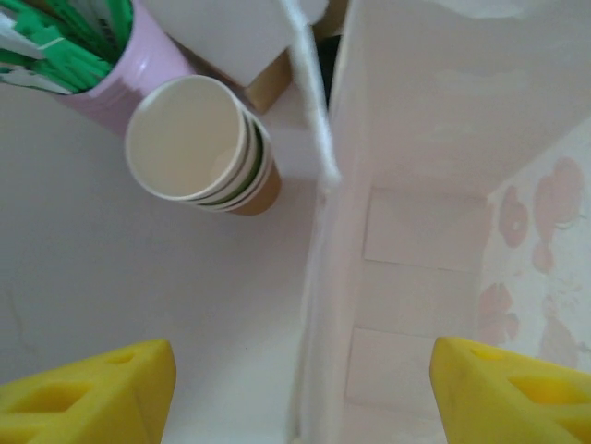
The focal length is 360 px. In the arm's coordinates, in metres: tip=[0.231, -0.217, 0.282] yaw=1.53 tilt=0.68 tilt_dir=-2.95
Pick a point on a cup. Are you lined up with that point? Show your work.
Cup: pixel (187, 124)
Spot straight below the gripper: (353, 315)
Error right in the picture: about -0.105 m
Error up in the picture: about 0.138 m
Picture right, in the arm's axes = (cos(yaw), sin(yaw)) = (cos(1.53), sin(1.53)) = (0.041, 0.999)
Picture up, in the arm's axes = (-sin(yaw), cos(yaw)) = (-0.999, 0.041)
Move = error right * picture right + error up * picture up = -0.105 * (0.041, 0.999) + 0.138 * (-0.999, 0.041) = (-0.142, -0.099) m
Goal = tip + move = (0.231, -0.217) + (-0.142, -0.099) = (0.089, -0.316) m
Distance to move = sqrt((-0.142)^2 + (-0.099)^2) = 0.173 m
Lined up (within 0.02 m)? 0.173 >= 0.02, so no
